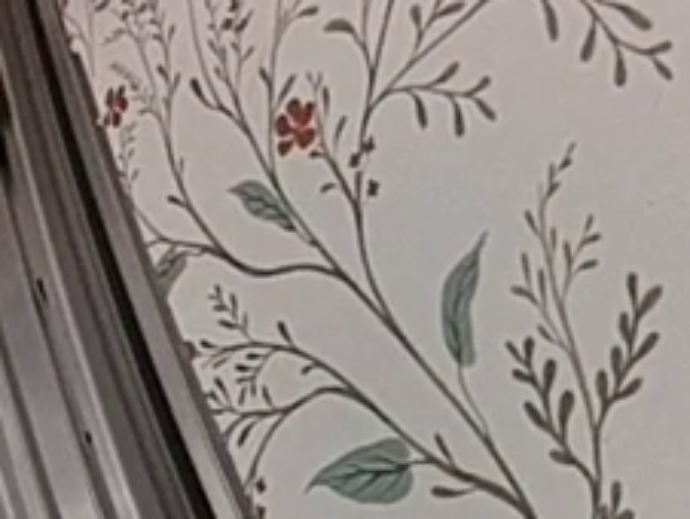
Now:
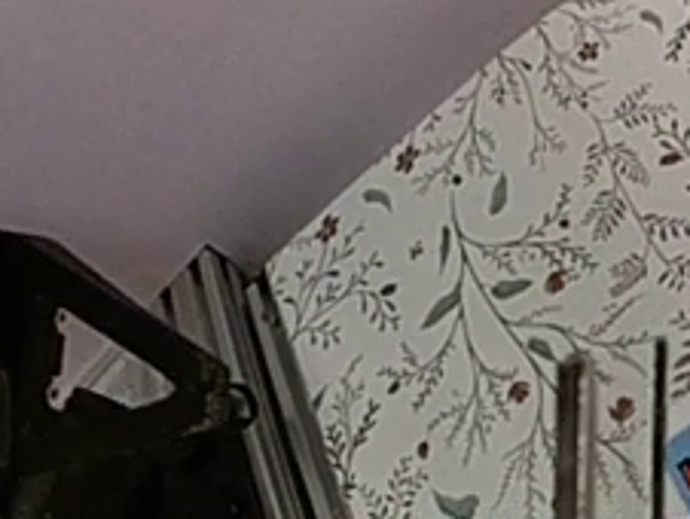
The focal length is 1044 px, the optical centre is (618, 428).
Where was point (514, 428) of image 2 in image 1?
out of view
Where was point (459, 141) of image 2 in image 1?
out of view
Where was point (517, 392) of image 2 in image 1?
out of view
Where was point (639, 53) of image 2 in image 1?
out of view
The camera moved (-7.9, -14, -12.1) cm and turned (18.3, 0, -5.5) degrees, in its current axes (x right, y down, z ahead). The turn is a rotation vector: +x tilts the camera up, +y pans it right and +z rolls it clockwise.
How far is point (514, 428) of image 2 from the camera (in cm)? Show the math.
Match in image 1: out of view, so can't triangulate
Depth ≈ 47.2 cm
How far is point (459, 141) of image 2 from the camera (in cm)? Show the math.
Match in image 1: out of view, so can't triangulate
Depth ≈ 56.5 cm
